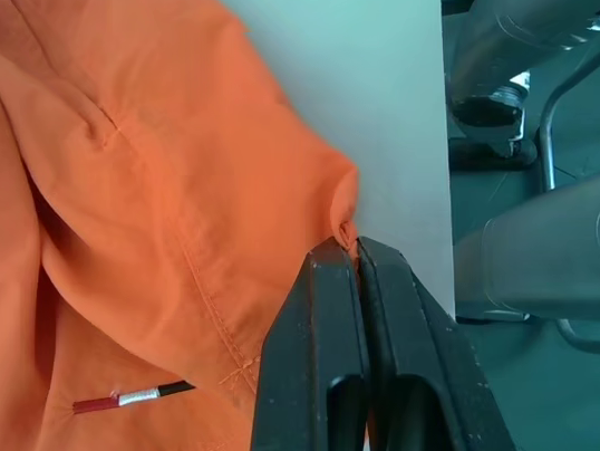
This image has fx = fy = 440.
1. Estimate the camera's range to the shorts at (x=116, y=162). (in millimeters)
Its depth is about 137 mm.
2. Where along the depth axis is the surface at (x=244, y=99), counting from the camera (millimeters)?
Roughly 128 mm.
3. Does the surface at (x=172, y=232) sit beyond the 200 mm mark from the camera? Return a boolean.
False
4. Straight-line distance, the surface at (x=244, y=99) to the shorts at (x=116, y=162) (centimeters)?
Best guess: 4.5 cm.
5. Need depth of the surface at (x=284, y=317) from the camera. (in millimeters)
Its depth is about 70 mm.
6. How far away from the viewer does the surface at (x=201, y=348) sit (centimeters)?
I'd estimate 10.7 cm.
